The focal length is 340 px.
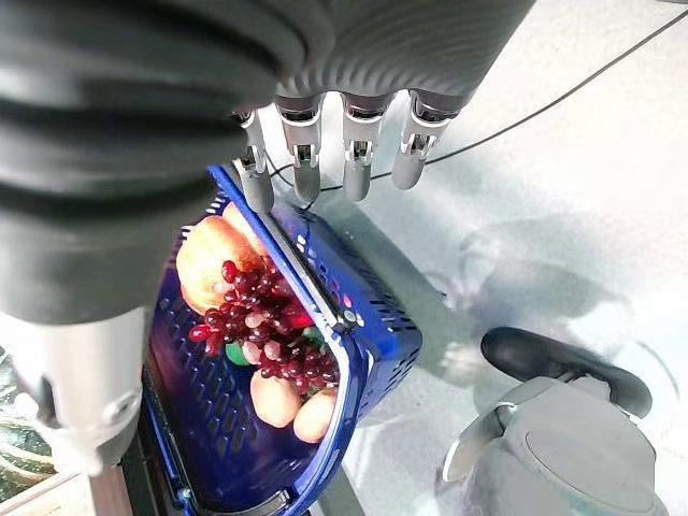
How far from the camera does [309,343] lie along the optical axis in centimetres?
50.3

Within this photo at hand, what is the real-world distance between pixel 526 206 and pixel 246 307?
48.5 cm

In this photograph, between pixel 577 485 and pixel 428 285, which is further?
pixel 428 285

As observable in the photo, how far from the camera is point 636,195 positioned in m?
0.509

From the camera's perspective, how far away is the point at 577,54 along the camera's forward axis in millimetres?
564

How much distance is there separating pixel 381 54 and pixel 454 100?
55 millimetres

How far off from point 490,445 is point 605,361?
0.425m

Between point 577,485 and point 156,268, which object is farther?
point 577,485

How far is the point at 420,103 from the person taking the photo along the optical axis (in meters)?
0.132

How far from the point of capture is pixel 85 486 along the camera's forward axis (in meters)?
0.360

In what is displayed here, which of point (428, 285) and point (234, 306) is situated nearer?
point (234, 306)

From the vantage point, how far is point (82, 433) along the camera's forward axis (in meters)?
0.072

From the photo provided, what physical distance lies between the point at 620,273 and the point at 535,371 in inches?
7.58

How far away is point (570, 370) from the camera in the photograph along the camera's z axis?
489 millimetres

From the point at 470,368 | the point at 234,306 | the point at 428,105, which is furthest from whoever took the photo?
the point at 470,368

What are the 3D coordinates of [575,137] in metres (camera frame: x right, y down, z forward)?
(0.400, -0.218, 0.554)

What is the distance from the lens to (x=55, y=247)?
51 millimetres

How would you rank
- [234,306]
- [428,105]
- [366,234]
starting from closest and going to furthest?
1. [428,105]
2. [234,306]
3. [366,234]

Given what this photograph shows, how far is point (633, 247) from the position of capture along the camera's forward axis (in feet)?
1.662

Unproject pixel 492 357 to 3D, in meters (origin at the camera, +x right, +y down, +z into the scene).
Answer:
(0.265, 0.134, 0.548)

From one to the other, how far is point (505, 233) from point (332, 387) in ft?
1.283

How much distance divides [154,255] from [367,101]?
10.0 cm

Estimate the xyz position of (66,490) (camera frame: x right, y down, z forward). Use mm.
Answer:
(-294, 247, 392)
